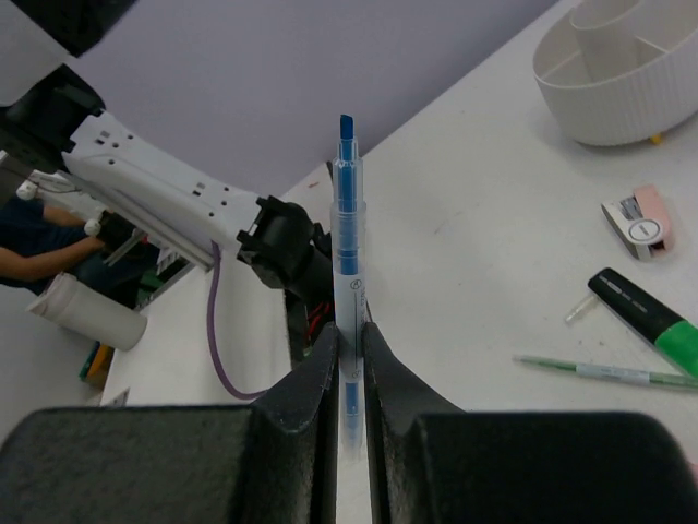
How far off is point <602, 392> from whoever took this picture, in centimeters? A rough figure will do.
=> Around 32 centimetres.
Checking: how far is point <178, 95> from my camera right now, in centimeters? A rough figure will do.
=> Close to 65 centimetres.
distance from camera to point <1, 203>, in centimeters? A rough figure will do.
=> 100 centimetres.
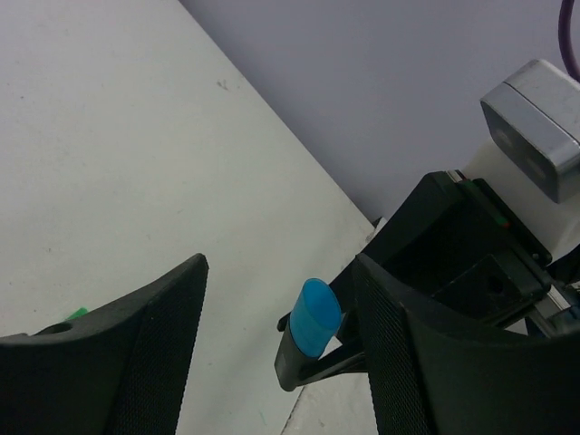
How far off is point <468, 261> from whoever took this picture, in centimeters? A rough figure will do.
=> Around 17 centimetres.
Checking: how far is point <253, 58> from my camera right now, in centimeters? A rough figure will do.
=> Close to 80 centimetres.
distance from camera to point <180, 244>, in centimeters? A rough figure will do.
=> 44 centimetres.
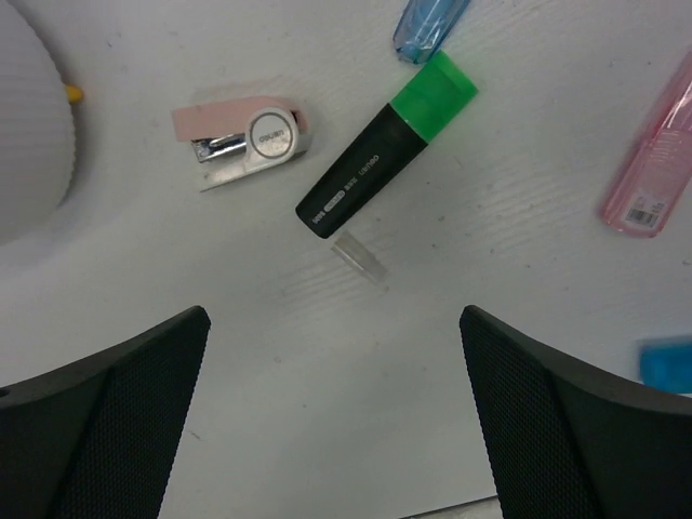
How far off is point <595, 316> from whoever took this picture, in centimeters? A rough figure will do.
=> Around 22 centimetres.
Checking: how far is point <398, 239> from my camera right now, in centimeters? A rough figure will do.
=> Close to 23 centimetres.
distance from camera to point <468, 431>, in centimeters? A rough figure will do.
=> 26 centimetres.
